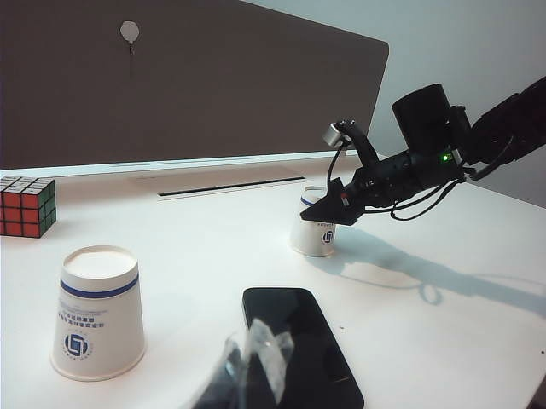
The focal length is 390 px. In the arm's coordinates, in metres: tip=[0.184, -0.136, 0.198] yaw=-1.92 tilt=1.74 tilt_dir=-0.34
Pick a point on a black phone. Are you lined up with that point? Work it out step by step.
Black phone: pixel (299, 345)
Spot straight below the gripper: below the image
Error right in the image ~ 0.044 m
Error up in the image ~ 0.219 m
Image right, in the arm's axes = (cos(yaw), sin(yaw)) = (cos(-1.92), sin(-1.92)) = (-0.342, -0.940)
Image up, in the arm's axes = (-sin(yaw), cos(yaw)) = (0.940, -0.342)
Move = error right * image right + error up * image up = 0.044 * (-0.342, -0.940) + 0.219 * (0.940, -0.342) = (0.191, -0.116) m
Goal = tip + move = (0.184, -0.136) + (0.191, -0.116) = (0.375, -0.252) m
Length of the move = sqrt(0.191**2 + (-0.116)**2) = 0.223 m
Lined up (within 0.02 m)? 0.223 >= 0.02, so no
